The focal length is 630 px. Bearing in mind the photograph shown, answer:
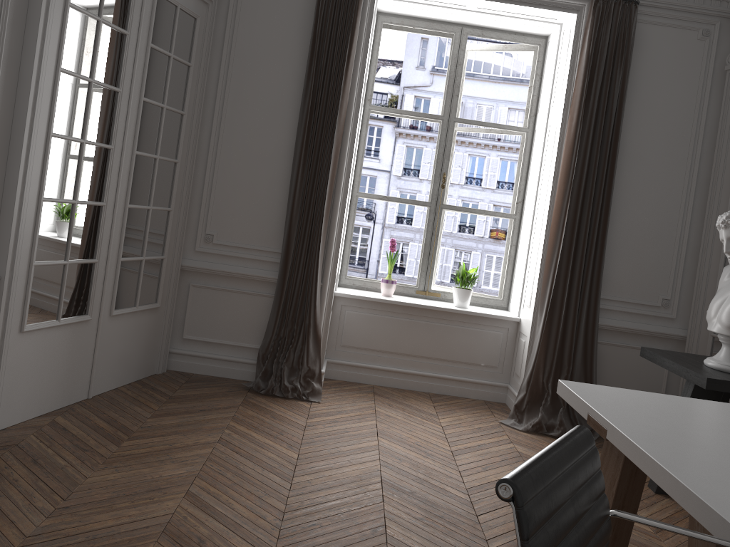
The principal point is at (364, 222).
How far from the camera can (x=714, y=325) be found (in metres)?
3.54

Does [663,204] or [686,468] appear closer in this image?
[686,468]

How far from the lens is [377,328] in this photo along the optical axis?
4.99 m

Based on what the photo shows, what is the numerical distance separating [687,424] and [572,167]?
8.36ft

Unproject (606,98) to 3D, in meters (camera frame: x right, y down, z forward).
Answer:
(1.72, -0.88, 4.49)

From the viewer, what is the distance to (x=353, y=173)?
16.3 ft

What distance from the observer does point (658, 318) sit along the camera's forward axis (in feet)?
15.3

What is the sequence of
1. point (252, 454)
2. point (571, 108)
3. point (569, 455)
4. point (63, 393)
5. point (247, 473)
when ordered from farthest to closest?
point (571, 108) → point (63, 393) → point (252, 454) → point (247, 473) → point (569, 455)

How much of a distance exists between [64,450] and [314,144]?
2.51 metres

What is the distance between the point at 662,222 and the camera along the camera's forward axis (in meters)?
4.65

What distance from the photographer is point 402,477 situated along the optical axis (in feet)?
10.7

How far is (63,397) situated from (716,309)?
373 cm

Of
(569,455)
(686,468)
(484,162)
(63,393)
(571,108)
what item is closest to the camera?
(569,455)

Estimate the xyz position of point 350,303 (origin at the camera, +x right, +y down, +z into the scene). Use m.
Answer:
(-0.12, 0.64, 4.98)

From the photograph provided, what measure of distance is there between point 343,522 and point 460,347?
8.06 feet

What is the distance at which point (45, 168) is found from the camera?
318 centimetres

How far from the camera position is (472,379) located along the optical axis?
4.99 meters

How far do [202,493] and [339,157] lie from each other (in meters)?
2.51

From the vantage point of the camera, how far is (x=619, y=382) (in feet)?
15.3

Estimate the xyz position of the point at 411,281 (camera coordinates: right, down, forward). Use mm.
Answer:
(608, 772, 8199)

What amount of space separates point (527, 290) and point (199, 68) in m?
2.94

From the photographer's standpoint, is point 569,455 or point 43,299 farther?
point 43,299

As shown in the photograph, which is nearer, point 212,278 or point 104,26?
point 104,26
